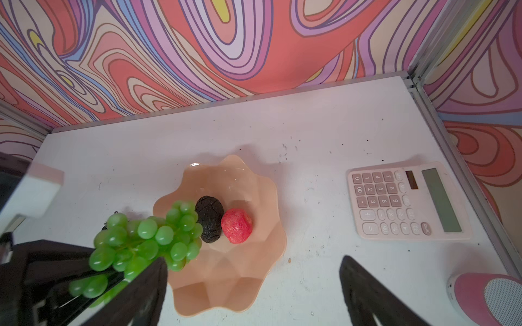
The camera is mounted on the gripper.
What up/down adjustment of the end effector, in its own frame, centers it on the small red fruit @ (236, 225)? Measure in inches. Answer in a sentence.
The up/down move of the end effector in its own frame that lines it up with the small red fruit @ (236, 225) is 5.9 in down.
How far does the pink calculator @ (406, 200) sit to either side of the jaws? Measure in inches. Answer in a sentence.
The side offset from the fingertips to the pink calculator @ (406, 200) works out to 10.8 in to the right.
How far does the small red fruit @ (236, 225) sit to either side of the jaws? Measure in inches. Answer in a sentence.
The side offset from the fingertips to the small red fruit @ (236, 225) works out to 1.3 in to the left.
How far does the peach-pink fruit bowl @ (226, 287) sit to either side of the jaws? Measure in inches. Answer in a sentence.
The side offset from the fingertips to the peach-pink fruit bowl @ (226, 287) works out to 1.9 in to the left.
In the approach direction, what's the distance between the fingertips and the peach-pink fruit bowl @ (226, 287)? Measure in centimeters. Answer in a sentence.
Looking down the gripper's axis, the fingertips are behind the peach-pink fruit bowl @ (226, 287) by 12.7 cm.
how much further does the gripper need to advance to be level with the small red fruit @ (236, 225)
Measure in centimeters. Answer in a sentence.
Along where the gripper points, the separation between its tips and the small red fruit @ (236, 225) is 18.1 cm.
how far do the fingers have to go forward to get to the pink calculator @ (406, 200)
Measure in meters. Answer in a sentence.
The approach-axis offset between the TCP and the pink calculator @ (406, 200) is 0.208 m.
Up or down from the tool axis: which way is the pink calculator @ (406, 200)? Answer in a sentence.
For pointing at the pink calculator @ (406, 200), the required vertical shift in the gripper's frame is down.
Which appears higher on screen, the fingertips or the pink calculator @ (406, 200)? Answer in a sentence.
In the picture, the pink calculator @ (406, 200) appears higher than the fingertips.
